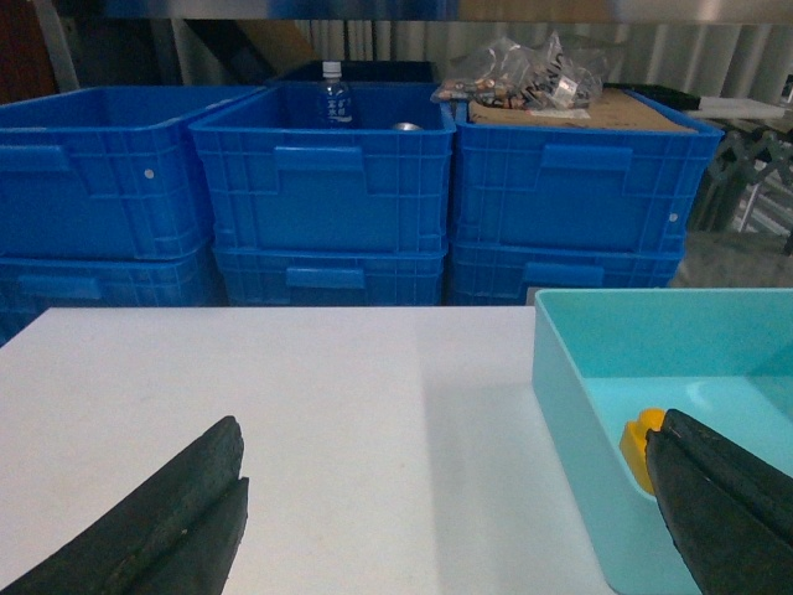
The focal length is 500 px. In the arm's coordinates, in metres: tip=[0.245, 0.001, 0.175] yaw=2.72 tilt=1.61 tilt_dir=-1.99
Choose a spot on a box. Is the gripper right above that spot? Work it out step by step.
Box: pixel (576, 434)
Where the gripper would land: below the picture
Offset right in the picture ≈ 0.112 m
Offset up in the picture ≈ 0.197 m
Picture right, in the arm's axes = (cos(yaw), sin(yaw)) = (cos(2.72), sin(2.72)) = (-0.912, 0.409)
Picture up, in the arm's axes = (-sin(yaw), cos(yaw)) = (-0.409, -0.912)
Move = offset right × picture right + offset up × picture up = 0.112 × (-0.912, 0.409) + 0.197 × (-0.409, -0.912) = (-0.183, -0.134) m
New position = tip + move = (0.245, 0.001) + (-0.183, -0.134) = (0.062, -0.133) m
Length of the move = √((-0.183)² + (-0.134)²) = 0.227 m
Lined up (within 0.02 m)? 0.227 ≥ 0.02, so no
